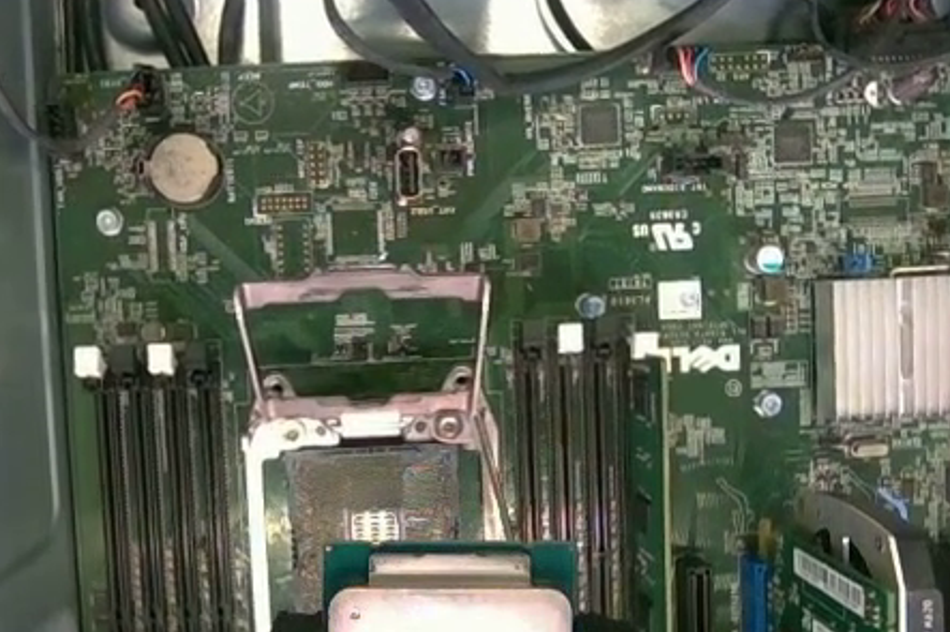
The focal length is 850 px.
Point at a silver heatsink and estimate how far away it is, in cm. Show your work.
Position in the image: (897, 352)
Edge pixels: (897, 278), (900, 419)
Span in pixels = √((900 − 897)² + (419 − 278)²) = 141 px
Real span ≈ 4.2 cm
Distance = focal length × real span ÷ span in pixels = 850 × 4.2 ÷ 141 = 25.3 cm
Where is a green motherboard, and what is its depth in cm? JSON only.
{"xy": [648, 230], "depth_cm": 25.6}
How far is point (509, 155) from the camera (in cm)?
25.4
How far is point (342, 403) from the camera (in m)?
0.249
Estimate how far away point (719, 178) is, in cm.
25.6
